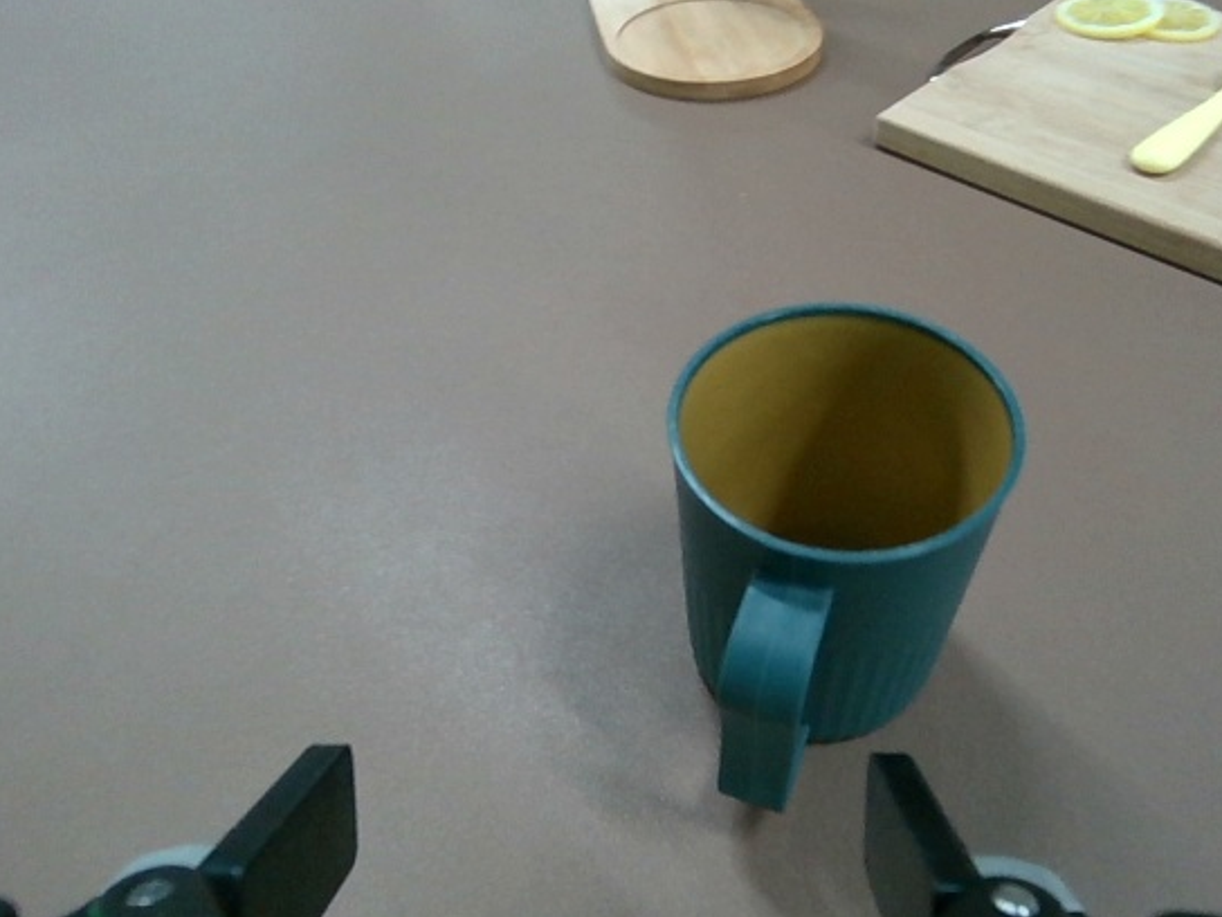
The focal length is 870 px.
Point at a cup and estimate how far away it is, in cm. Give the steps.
Position in the image: (847, 443)
Endpoints: (833, 304), (875, 729)
Apparent size = √((875 - 833)² + (729 - 304)²) = 427 px
True size ≈ 11.8 cm
Distance = focal length × true size / apparent size = 870 × 11.8 / 427 = 24.0 cm
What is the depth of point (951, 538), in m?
0.18
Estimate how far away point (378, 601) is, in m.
0.29
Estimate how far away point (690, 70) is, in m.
0.51
